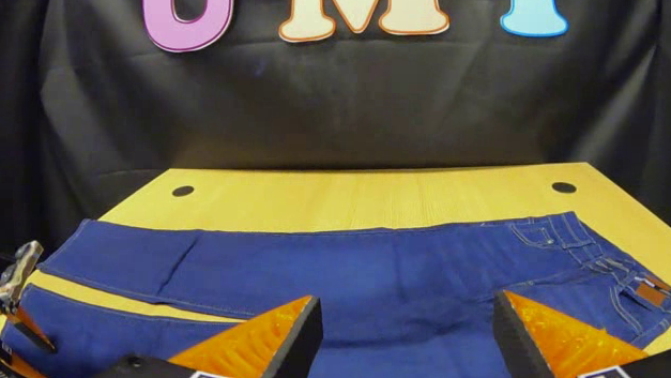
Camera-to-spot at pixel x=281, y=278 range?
440 mm
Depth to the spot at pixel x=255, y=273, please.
457 mm
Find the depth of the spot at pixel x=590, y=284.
323 mm
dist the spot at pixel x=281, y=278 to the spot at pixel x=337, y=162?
428 mm
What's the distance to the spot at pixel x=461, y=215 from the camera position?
592 mm
